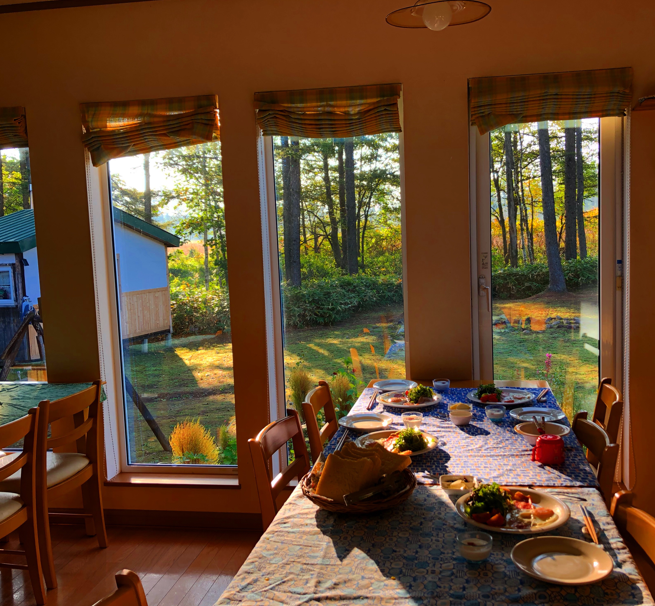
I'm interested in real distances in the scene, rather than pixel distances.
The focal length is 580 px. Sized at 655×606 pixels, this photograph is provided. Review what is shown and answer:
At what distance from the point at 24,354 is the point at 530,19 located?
3.36 m

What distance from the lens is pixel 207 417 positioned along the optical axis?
3.38 m

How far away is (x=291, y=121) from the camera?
301cm

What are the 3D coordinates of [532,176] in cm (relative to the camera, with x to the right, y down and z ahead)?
(107, -66, 302)

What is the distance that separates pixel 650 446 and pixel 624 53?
191cm

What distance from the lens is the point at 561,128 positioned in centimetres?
296

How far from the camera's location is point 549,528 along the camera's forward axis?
128 centimetres

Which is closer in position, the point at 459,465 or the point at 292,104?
the point at 459,465

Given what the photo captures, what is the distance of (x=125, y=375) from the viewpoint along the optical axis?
136 inches

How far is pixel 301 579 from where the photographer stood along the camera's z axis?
1.17 metres

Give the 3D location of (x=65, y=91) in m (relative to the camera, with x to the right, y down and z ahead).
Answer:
(-1.45, -1.17, 3.21)

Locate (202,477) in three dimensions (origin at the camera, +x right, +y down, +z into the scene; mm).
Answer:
(-716, 1004, 3322)

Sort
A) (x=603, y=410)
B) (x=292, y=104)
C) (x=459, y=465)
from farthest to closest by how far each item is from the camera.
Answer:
(x=292, y=104), (x=603, y=410), (x=459, y=465)

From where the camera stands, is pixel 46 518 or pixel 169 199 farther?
pixel 169 199

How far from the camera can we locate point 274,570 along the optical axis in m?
1.21

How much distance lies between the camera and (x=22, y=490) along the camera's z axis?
97.0 inches

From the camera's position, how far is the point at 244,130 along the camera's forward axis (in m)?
3.08

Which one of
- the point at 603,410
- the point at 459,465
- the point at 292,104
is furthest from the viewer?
the point at 292,104

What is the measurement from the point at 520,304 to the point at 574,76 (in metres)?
1.15

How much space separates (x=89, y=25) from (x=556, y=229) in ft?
9.01

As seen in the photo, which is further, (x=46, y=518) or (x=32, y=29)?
(x=32, y=29)

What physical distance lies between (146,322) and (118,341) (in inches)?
7.7

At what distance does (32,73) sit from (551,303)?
122 inches
